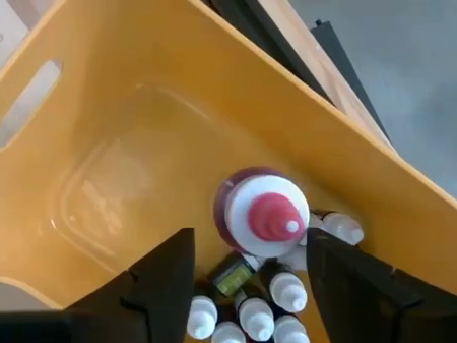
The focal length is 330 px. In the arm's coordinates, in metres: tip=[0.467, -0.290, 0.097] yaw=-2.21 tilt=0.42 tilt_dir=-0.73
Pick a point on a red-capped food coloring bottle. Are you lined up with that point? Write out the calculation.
Red-capped food coloring bottle: pixel (263, 215)
Going straight down, the gripper lands at: (254, 240)
Gap right in the image ≈ 0.002 m
Gap up in the image ≈ 0.009 m
Image right, in the arm's axes = (cos(yaw), sin(yaw)) = (cos(-2.21), sin(-2.21)) = (-0.597, -0.803)
Image up, in the arm's axes = (-sin(yaw), cos(yaw)) = (0.803, -0.597)
Move = gap right × image right + gap up × image up = 0.002 × (-0.597, -0.803) + 0.009 × (0.803, -0.597) = (0.006, -0.007) m
Target = tip + move = (0.467, -0.290) + (0.006, -0.007) = (0.473, -0.297) m
Length of the move = √(0.006² + (-0.007)²) = 0.009 m
Lined up (within 0.02 m)? 0.009 < 0.02, so yes
